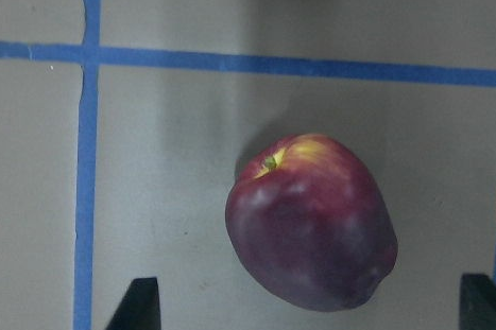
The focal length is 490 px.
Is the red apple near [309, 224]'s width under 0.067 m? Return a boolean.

False

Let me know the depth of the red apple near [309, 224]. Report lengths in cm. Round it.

The camera is 22 cm from the red apple near [309, 224].

